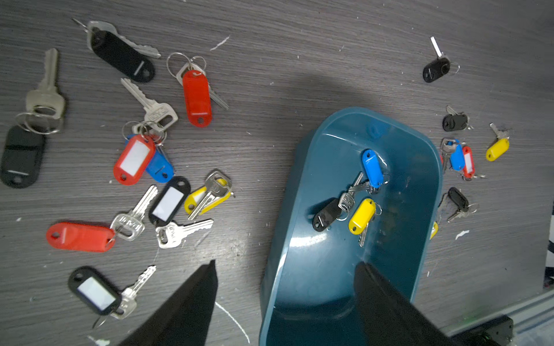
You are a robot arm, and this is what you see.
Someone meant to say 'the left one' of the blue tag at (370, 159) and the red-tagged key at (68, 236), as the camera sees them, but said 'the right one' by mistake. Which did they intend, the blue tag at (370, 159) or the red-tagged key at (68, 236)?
the red-tagged key
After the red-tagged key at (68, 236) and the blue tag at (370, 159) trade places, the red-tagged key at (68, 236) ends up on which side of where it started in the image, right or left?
right
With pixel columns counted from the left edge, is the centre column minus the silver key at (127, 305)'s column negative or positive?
positive
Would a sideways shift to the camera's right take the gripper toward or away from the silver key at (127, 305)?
away from
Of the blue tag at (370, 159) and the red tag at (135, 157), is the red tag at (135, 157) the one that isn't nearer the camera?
no
